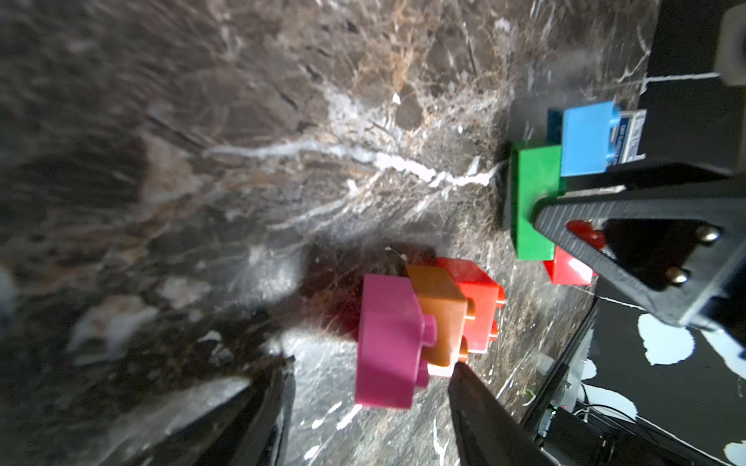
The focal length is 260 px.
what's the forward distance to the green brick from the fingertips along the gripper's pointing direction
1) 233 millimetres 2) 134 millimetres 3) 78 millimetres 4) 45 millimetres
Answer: 3) 78 millimetres
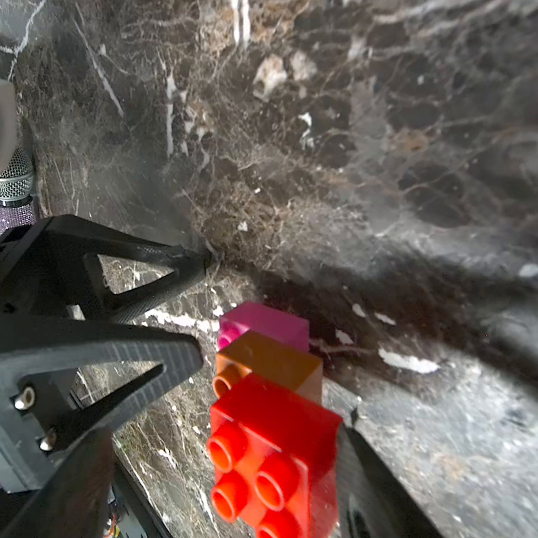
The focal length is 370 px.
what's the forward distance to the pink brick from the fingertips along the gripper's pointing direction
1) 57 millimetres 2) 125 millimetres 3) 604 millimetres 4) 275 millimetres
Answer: 1) 57 millimetres
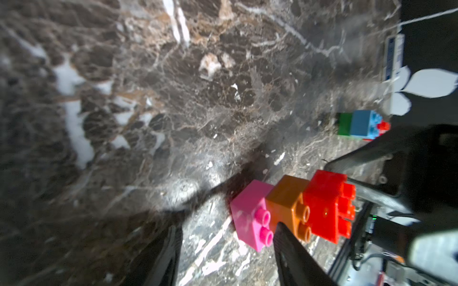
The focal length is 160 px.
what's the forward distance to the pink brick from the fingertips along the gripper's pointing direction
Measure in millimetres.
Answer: 10 millimetres
